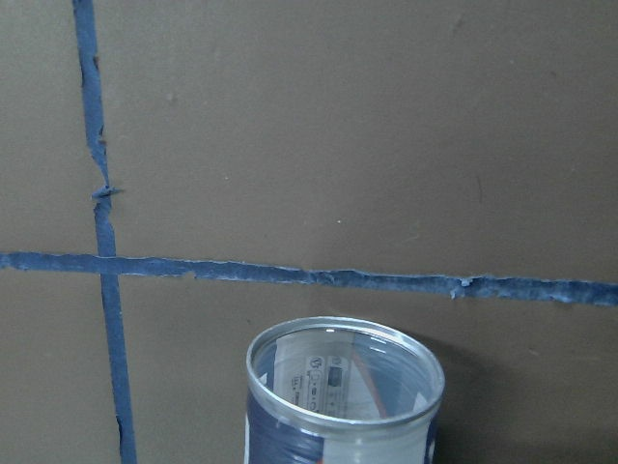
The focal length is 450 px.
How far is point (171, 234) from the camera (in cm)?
21.8
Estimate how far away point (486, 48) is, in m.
0.18
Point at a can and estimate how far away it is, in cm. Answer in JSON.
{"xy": [346, 391], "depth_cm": 20.8}
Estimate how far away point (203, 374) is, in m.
0.23
